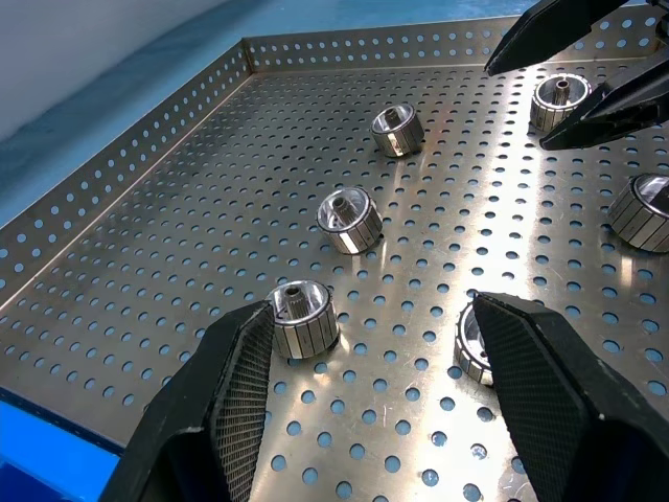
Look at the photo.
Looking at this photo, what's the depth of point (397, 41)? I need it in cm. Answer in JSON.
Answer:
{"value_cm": 44.8}
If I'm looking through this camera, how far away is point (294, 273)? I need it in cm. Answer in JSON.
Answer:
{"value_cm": 27.7}
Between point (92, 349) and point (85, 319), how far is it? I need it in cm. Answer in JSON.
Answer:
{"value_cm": 3.1}
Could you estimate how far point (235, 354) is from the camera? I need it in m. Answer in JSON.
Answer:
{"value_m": 0.076}
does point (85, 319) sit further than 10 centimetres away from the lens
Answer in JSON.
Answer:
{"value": true}
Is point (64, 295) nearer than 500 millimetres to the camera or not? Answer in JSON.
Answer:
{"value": true}
